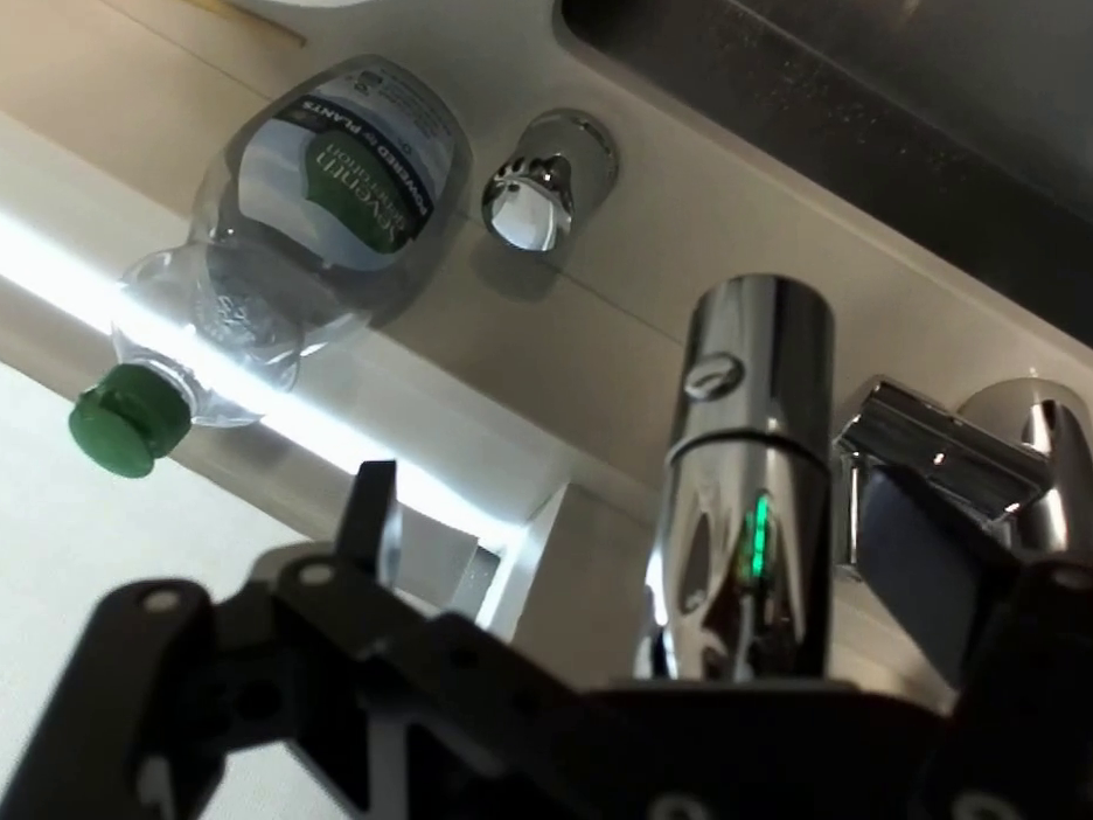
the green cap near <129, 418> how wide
3.1 centimeters
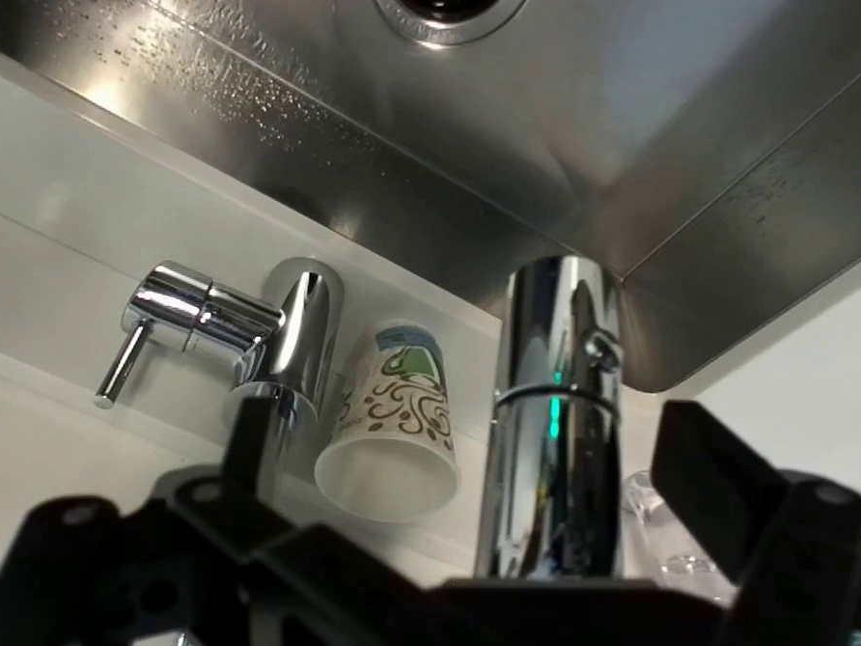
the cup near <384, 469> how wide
7.0 centimeters
